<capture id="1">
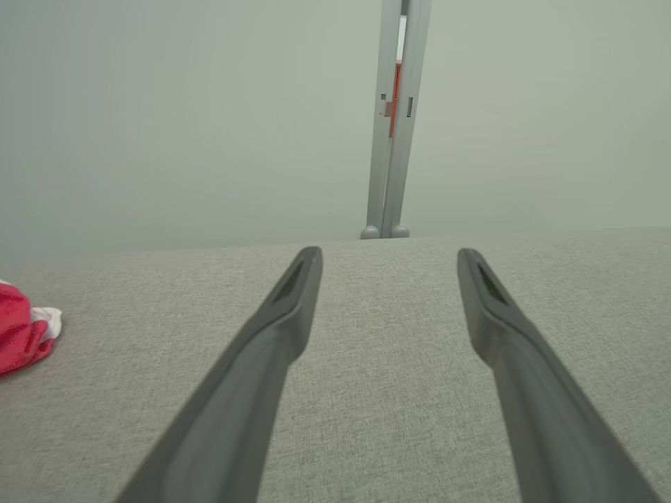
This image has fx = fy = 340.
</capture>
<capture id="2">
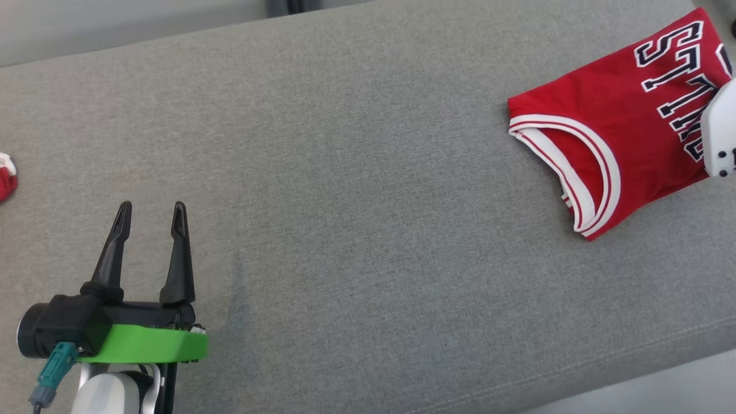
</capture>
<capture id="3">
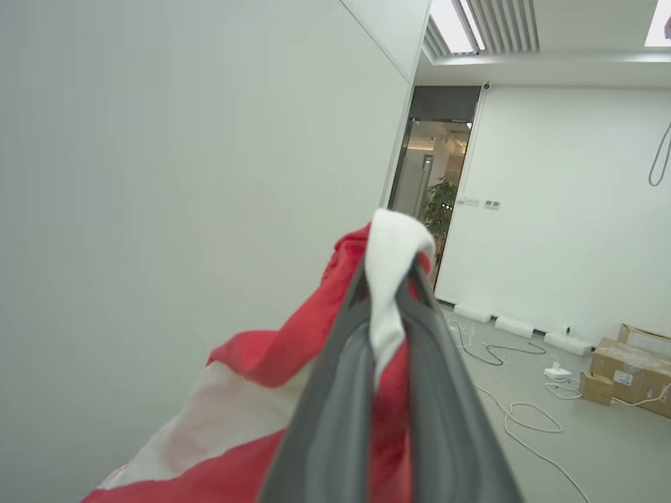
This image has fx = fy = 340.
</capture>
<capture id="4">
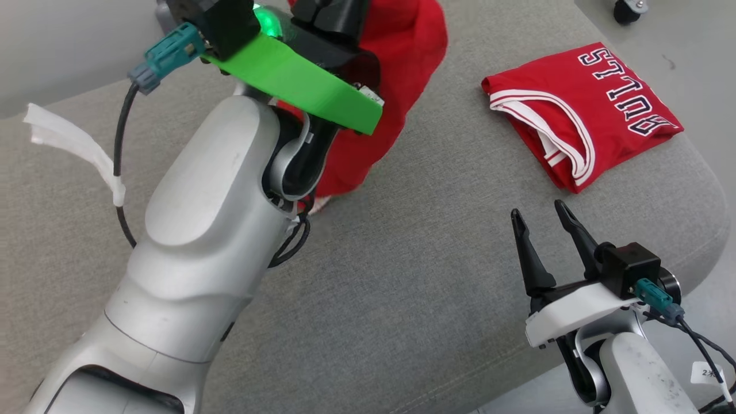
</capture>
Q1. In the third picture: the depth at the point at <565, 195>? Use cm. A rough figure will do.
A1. 294

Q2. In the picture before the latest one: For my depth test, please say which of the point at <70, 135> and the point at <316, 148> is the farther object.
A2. point at <316, 148>

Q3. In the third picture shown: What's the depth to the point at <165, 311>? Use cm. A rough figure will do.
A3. 62

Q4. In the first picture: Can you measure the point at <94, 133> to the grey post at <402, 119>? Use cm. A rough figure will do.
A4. 51

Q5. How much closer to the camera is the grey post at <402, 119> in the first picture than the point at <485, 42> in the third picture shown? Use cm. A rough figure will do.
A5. 210

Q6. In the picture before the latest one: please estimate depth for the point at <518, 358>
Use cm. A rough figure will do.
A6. 241

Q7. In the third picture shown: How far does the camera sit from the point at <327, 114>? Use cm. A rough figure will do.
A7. 80

